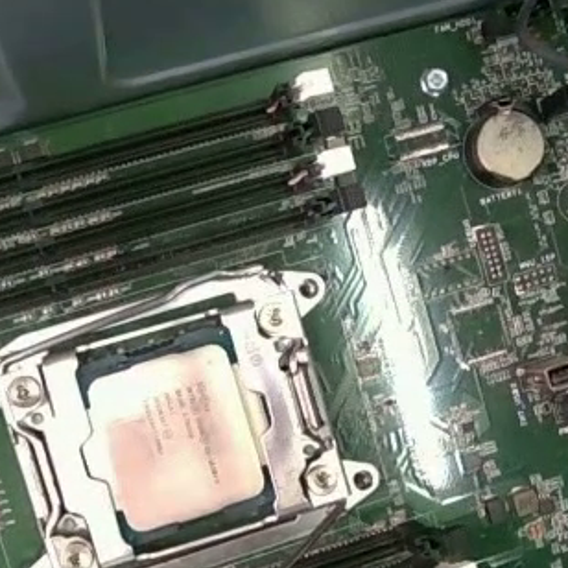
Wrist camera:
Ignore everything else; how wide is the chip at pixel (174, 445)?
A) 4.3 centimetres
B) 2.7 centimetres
A) 4.3 centimetres
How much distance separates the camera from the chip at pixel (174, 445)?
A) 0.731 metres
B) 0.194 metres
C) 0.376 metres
B) 0.194 metres
